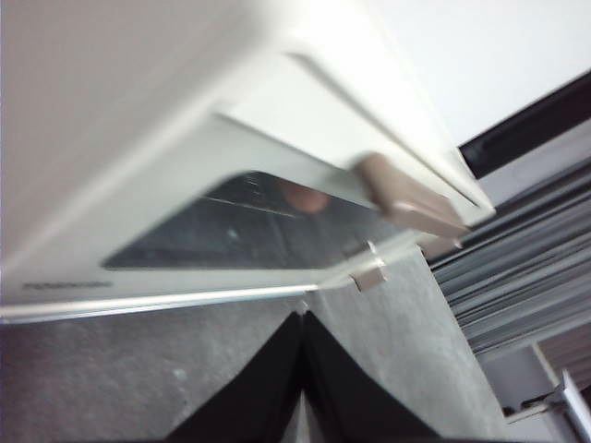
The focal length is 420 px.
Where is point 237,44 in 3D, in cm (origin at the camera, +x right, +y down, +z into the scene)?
(-1.5, -4.0, 9.5)

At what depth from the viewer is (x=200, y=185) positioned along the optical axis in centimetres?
14.3

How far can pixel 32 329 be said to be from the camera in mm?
219

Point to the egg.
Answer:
(305, 196)

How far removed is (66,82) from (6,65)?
0.145 ft

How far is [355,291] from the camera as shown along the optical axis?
1.899ft

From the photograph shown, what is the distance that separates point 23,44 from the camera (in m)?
0.143

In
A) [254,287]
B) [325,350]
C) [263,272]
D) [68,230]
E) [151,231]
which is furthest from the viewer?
[254,287]

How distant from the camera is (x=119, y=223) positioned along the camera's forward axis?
148 millimetres

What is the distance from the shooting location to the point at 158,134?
109 mm

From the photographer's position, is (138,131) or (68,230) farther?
(68,230)

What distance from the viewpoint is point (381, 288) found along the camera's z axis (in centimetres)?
66.6

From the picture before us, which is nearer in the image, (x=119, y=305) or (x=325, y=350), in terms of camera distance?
(x=325, y=350)

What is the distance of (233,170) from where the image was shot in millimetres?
142

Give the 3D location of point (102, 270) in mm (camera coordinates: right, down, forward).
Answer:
(-87, 21, 185)

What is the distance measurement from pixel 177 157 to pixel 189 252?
0.295 feet

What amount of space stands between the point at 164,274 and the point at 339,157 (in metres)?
0.116

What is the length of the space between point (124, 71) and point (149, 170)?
0.027 m
